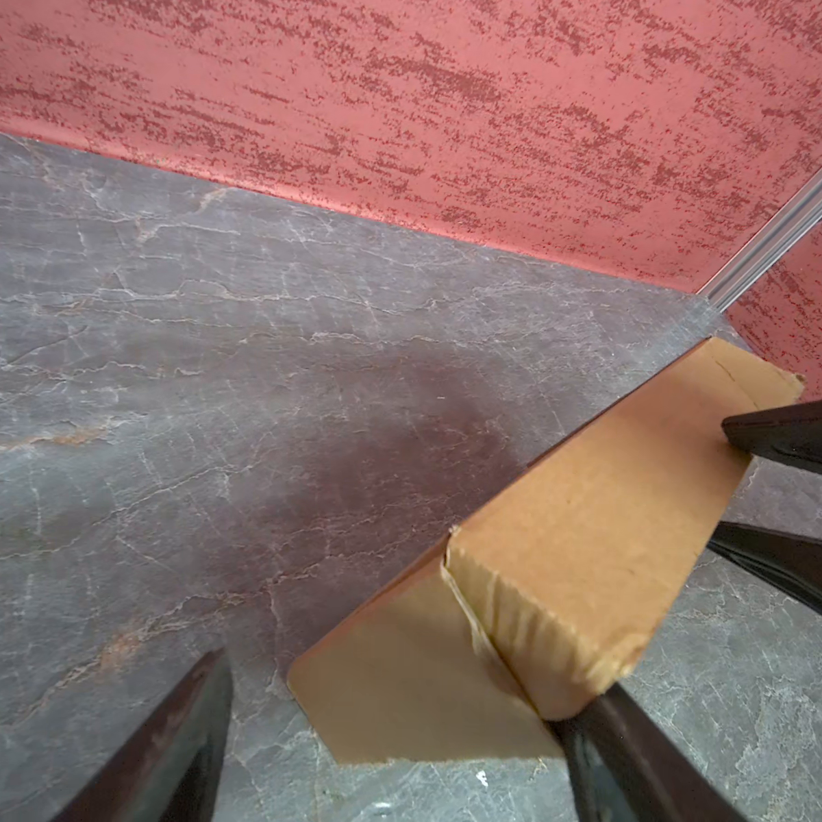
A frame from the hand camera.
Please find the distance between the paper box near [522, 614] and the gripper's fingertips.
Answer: 3.0 centimetres away.
